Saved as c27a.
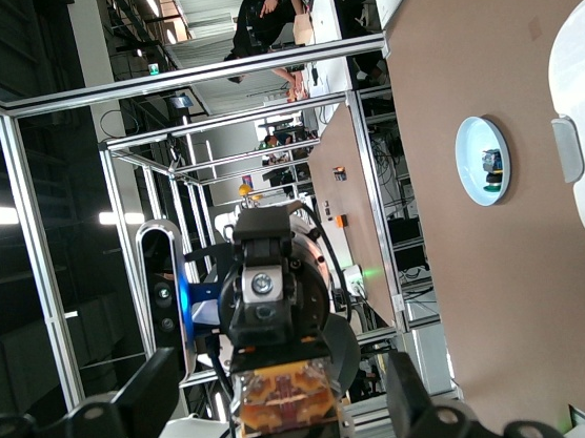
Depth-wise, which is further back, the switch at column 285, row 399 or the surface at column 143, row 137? surface at column 143, row 137
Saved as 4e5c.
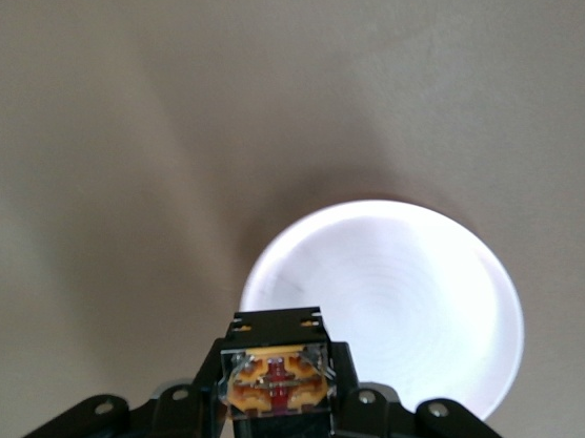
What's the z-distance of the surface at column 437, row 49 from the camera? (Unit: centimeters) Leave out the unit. 24.3
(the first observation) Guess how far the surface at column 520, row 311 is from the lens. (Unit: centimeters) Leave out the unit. 81.0
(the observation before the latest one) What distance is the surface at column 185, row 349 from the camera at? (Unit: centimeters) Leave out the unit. 29.9
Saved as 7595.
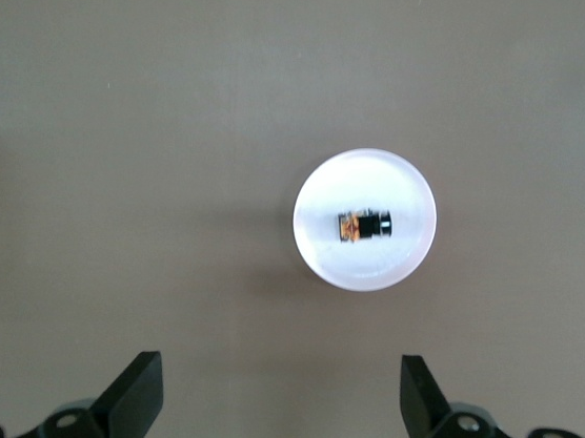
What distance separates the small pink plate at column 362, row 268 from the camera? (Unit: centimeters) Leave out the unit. 54.9
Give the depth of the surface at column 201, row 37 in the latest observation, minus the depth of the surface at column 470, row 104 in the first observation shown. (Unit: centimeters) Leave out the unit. -33.1
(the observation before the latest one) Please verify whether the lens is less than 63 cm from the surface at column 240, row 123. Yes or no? Yes
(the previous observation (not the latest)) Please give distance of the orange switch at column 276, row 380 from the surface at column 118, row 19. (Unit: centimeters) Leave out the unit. 26.1
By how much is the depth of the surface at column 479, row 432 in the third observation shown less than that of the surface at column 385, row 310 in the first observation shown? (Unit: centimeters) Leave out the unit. 198.7
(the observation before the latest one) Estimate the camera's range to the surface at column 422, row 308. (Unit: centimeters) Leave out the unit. 27.5
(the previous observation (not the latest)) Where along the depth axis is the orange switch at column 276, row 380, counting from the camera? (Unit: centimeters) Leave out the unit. 12.8
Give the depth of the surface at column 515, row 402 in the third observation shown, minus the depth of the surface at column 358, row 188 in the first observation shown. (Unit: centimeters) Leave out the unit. -158.2
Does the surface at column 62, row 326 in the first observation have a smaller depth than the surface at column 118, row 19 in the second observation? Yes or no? No
